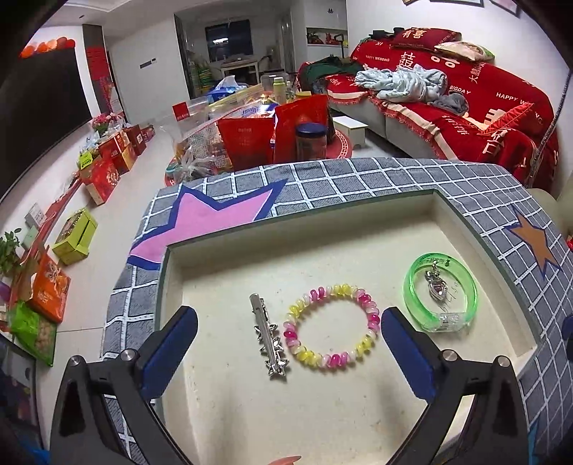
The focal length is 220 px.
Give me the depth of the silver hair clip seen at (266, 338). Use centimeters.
It's roughly 14.8 centimeters from the lens.
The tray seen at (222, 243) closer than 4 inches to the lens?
no
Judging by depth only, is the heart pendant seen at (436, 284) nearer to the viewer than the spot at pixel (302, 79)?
yes
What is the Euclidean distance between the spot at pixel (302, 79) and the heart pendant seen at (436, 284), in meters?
Roughly 2.795 meters.
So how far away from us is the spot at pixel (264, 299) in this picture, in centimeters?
17.5 centimeters from the camera.
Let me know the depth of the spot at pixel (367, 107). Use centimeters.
132.4 centimeters.
